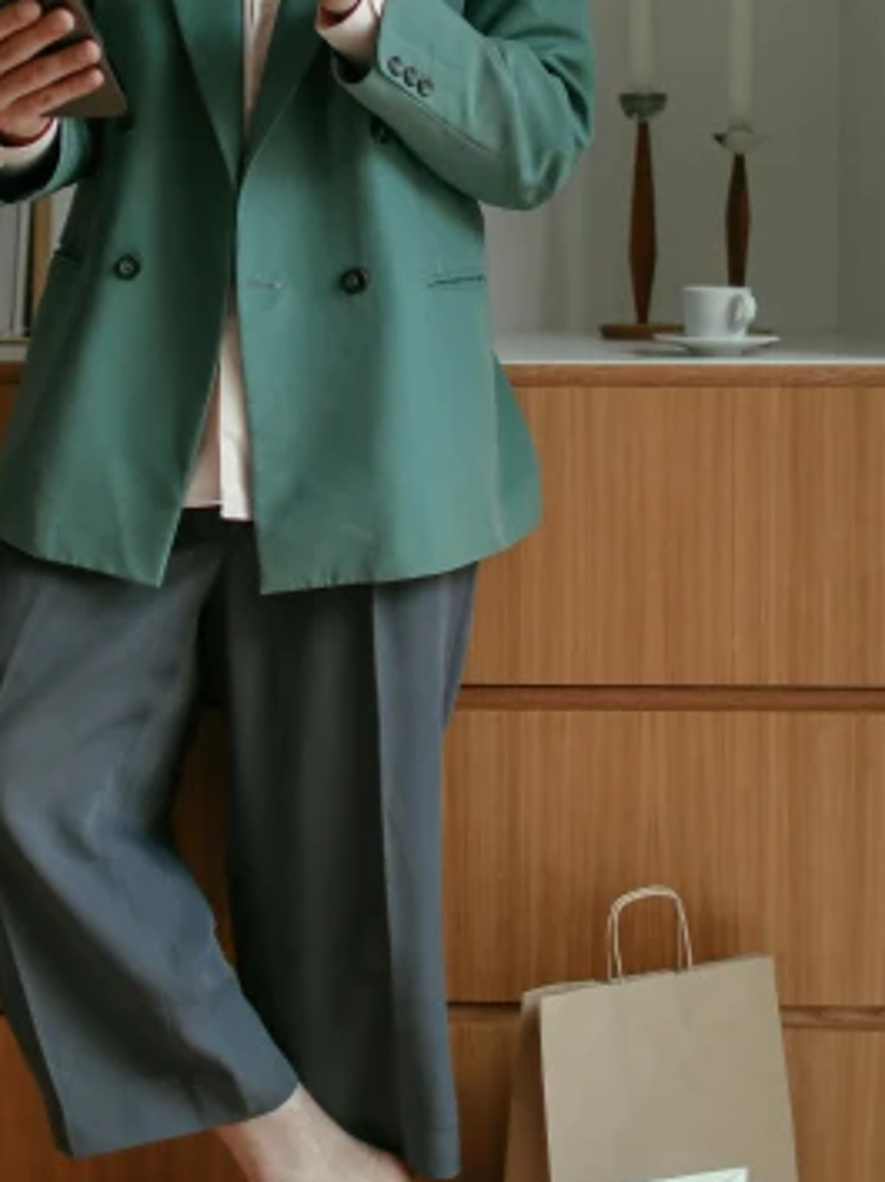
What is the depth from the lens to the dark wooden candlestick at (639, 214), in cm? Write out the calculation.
Edge pixels: (646, 88), (630, 340)
True size across the view ≈ 26.1 cm
Size in pixels = √((646 - 630)² + (340 - 88)²) = 253 px
Focal length ≈ 2260 px
Depth = focal length · true size / size in pixels = 2260 · 26.1 / 253 = 233.1 cm
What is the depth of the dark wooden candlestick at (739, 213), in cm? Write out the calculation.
Edge pixels: (736, 119), (736, 287)
True size across the view ≈ 17.4 cm
Size in pixels = 287 - 119 = 168 px
Depth = focal length · true size / size in pixels = 2260 · 17.4 / 168 = 234.1 cm
